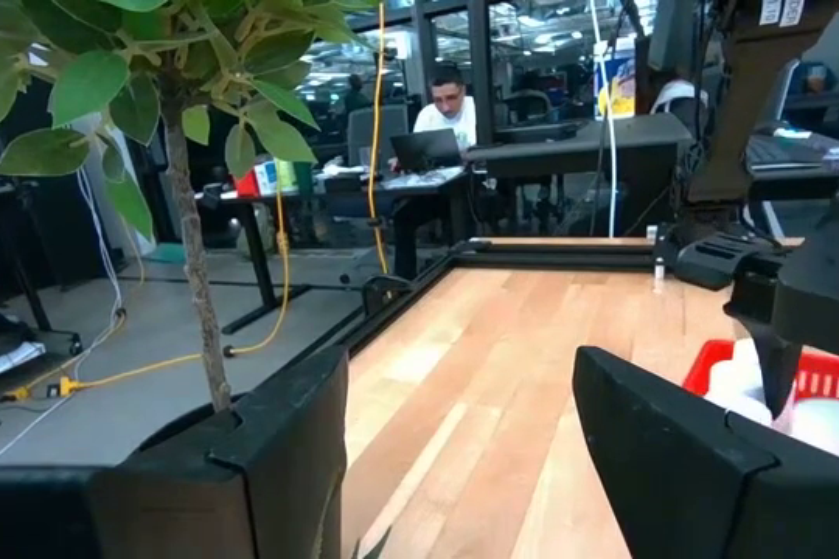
**Question:** The gripper needs to line up with the red basket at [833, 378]; what side-to-side move does that take? A rough figure will do.
**Answer:** Right by 285mm

**Question:** depth from camera for the red basket
A rough figure will do.
**Answer:** 354mm

